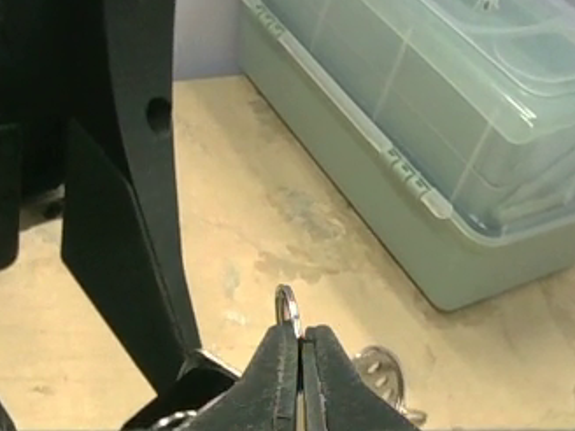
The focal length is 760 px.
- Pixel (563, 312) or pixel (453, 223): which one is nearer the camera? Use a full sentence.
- From the camera's viewpoint, the closer of pixel (563, 312) and pixel (453, 223) is pixel (453, 223).
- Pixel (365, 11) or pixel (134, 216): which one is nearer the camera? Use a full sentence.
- From the camera's viewpoint, the closer of pixel (365, 11) and pixel (134, 216) is pixel (134, 216).
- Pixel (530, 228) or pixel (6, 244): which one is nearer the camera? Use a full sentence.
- From the camera's viewpoint, the closer of pixel (530, 228) and pixel (6, 244) is pixel (6, 244).
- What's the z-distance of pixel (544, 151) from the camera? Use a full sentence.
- The camera sees pixel (544, 151) at a depth of 54.7 cm.
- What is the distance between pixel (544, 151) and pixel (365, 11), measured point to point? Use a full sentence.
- The real-world distance between pixel (544, 151) and pixel (365, 11) is approximately 20.3 cm.
